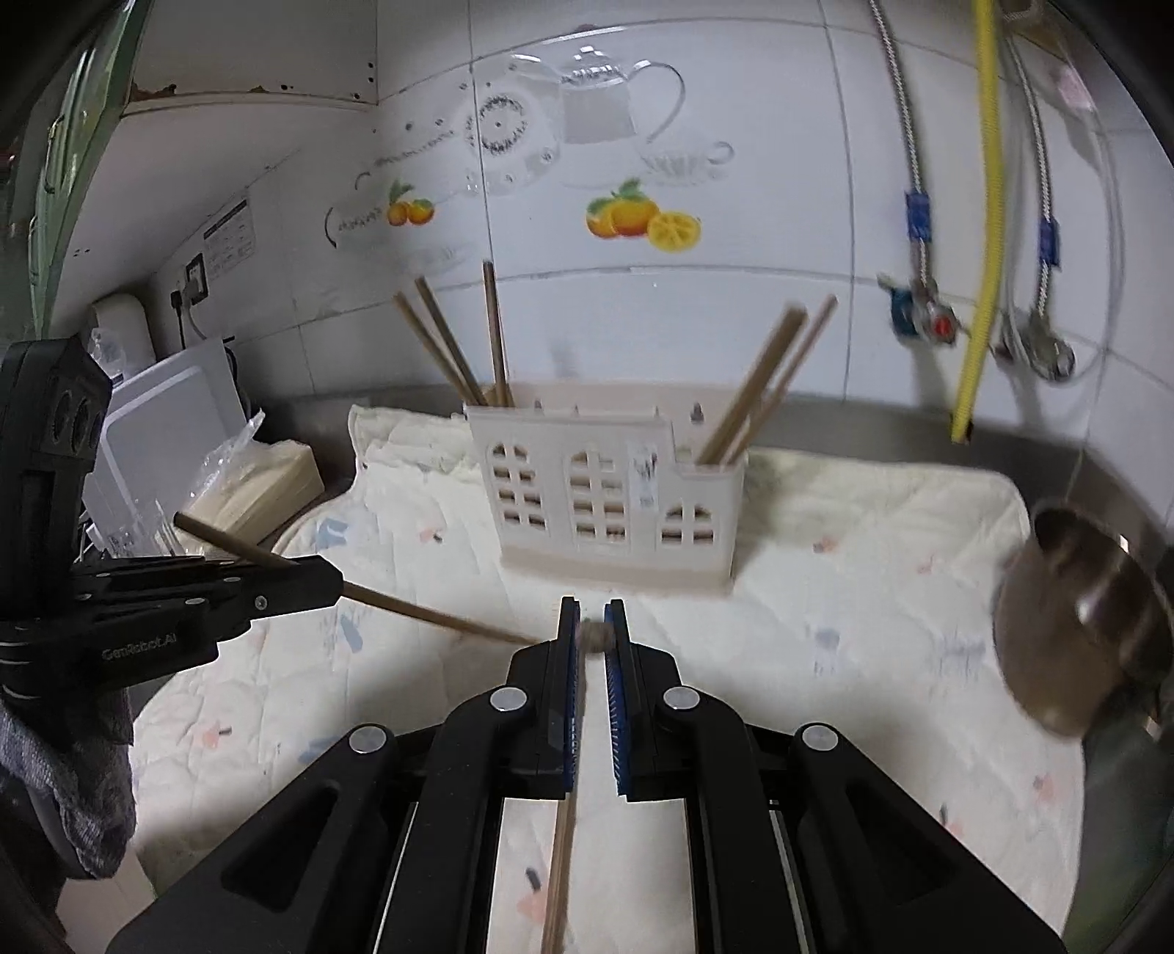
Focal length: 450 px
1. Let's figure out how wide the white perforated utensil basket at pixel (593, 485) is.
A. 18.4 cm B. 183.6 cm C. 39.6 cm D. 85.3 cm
A
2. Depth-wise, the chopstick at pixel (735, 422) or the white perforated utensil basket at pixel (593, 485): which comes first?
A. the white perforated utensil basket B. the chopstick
B
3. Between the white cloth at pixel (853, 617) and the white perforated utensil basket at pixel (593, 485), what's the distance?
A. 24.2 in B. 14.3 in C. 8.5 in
C
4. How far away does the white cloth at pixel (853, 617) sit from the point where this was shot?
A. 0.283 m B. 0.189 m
A
